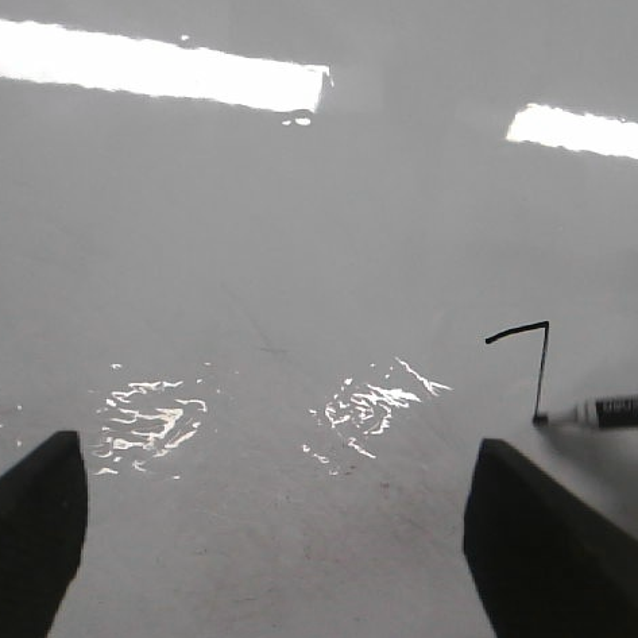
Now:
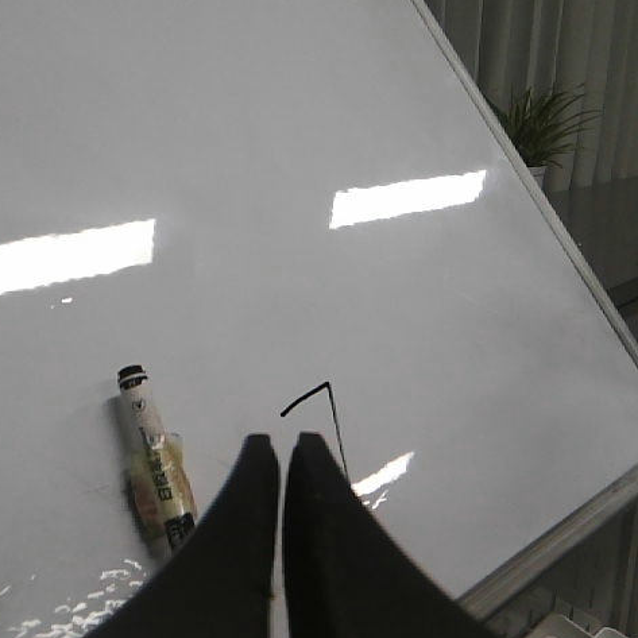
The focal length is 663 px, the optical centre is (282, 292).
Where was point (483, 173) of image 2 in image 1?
out of view
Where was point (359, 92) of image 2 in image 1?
out of view
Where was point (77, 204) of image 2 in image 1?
[347, 18]
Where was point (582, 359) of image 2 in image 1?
out of view
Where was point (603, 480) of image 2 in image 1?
out of view
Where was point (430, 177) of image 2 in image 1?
out of view
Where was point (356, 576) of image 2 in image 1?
on the gripper
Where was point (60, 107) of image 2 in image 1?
out of view
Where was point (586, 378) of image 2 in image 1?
out of view
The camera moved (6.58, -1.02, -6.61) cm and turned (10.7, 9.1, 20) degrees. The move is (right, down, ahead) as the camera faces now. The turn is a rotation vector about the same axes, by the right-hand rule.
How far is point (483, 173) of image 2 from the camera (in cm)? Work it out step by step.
In image 1: out of view, so can't triangulate
Depth by eye: about 63.6 cm
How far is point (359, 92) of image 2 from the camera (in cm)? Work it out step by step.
In image 1: out of view, so can't triangulate
Depth by eye: about 59.1 cm
